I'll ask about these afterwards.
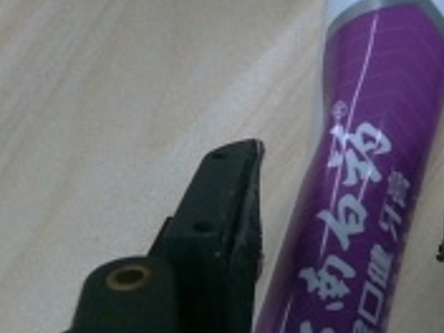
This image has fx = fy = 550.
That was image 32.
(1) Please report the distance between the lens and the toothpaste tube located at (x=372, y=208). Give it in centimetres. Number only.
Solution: 10.8
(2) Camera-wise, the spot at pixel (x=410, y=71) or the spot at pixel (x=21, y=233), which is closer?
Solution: spot at pixel (x=410, y=71)
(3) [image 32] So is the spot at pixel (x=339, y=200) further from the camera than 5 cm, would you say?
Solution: Yes
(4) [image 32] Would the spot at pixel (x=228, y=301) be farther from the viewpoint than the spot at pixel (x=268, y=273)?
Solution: No
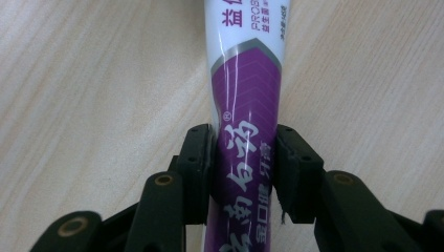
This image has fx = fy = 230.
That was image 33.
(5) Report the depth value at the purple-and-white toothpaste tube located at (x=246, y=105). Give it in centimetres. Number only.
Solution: 8.0
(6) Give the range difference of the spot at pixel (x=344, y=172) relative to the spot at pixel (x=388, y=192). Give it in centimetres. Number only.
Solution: -4.6
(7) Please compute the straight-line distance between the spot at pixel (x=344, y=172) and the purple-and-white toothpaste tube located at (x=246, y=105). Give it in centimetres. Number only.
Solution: 3.8
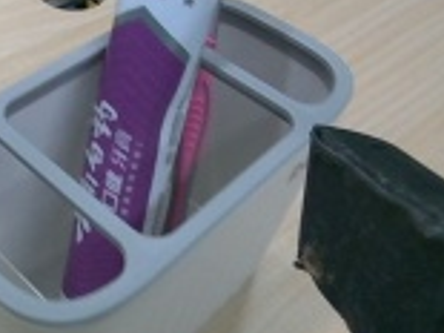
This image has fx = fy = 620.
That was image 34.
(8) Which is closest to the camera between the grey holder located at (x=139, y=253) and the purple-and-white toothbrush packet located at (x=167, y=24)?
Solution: grey holder
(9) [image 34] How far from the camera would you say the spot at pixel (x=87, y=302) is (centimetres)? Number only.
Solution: 14.7
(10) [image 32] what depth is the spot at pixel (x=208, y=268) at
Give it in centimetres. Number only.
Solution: 7.3
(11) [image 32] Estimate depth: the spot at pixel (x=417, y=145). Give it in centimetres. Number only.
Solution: 9.6
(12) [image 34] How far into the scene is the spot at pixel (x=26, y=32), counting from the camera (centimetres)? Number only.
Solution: 38.6
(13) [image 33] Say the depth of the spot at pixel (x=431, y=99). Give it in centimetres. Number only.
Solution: 11.8
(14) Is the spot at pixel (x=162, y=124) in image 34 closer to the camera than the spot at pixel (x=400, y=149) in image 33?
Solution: No
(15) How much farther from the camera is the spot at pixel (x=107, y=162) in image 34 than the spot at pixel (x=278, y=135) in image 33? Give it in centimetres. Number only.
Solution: 12.6
